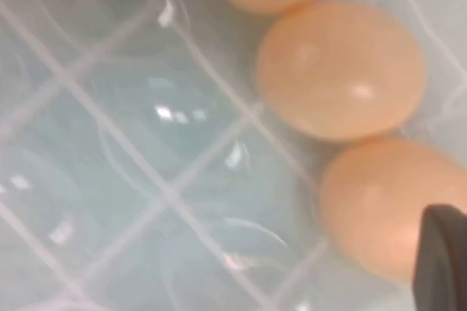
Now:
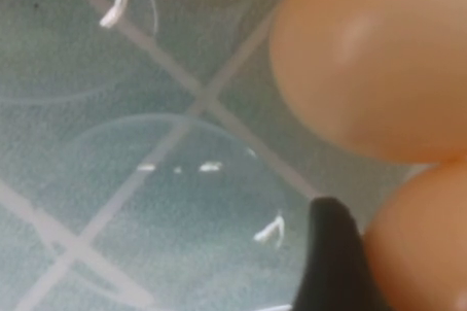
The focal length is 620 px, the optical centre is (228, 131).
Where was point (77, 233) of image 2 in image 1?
[169, 184]
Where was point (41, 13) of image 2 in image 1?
[163, 54]
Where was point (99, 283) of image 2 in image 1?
[178, 218]
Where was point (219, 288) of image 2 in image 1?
[251, 235]
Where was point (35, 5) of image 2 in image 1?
[161, 49]
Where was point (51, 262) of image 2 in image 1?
[152, 200]
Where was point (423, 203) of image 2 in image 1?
[380, 168]
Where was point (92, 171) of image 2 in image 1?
[181, 148]
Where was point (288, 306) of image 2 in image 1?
[294, 254]
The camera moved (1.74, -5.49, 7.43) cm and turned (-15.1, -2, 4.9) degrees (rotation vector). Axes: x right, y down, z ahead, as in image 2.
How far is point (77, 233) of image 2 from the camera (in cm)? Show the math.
In image 1: (169, 184)
Lens distortion: small
With the camera's turn undone = (169, 184) rotated by (15.1, 2, -4.9) degrees = (188, 24)
Disparity in y = 24 − 233 = -209 px
Pixels from centre = 24 − 131 = -107 px
Depth = (focal length × move down − pixels from centre × move ahead) / disparity = (620 × (-5.49) − (-107) × 7.43) / (-209) = (-3403.8 − (-795.01)) / (-209) = -2608.79 / (-209) = 12.5 cm
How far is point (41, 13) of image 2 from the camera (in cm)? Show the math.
In image 1: (163, 54)
Lens distortion: small
With the camera's turn undone = (163, 54) rotated by (15.1, 2, -4.9) degrees = (167, -115)
Disparity in y = -115 − 13 = -128 px
Pixels from centre = -115 − 131 = -246 px
Depth = (focal length × move down − pixels from centre × move ahead) / disparity = (620 × (-5.49) − (-246) × 7.43) / (-128) = (-3403.8 − (-1827.78)) / (-128) = -1576.02 / (-128) = 12.3 cm
